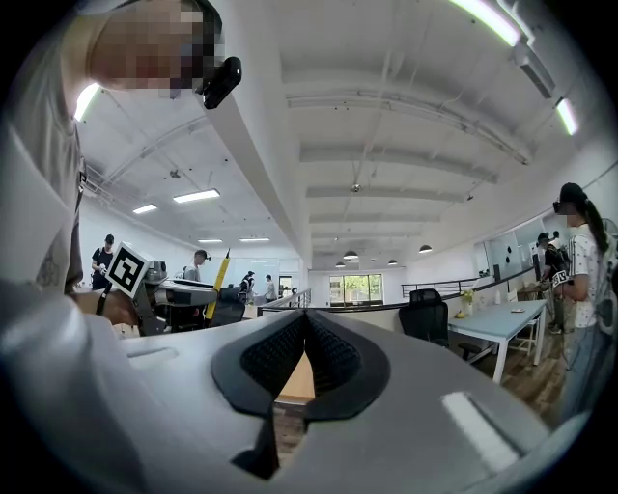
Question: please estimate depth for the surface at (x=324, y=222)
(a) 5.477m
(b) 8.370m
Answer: a

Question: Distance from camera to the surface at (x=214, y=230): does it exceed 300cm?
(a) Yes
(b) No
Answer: a

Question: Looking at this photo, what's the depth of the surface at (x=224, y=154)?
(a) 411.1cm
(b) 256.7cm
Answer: b

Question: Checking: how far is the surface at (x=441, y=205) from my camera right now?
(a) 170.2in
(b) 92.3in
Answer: a

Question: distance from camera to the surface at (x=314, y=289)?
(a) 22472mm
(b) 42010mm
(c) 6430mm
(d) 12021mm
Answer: c

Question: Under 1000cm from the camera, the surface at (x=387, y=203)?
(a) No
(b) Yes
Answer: b

